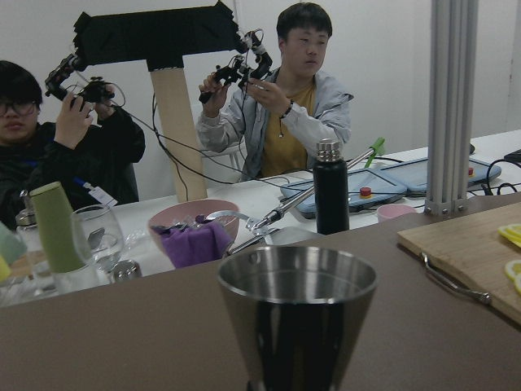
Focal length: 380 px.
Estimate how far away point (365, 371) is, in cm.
36.6
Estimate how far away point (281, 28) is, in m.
1.33
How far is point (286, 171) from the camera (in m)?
1.54
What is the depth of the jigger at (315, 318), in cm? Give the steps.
Real size ≈ 5.1 cm
Endpoints: (230, 318), (363, 318)
Size in pixels = 363 - 230 = 133 px
Depth = focal length * real size / size in pixels = 380 * 5.1 / 133 = 14.6 cm
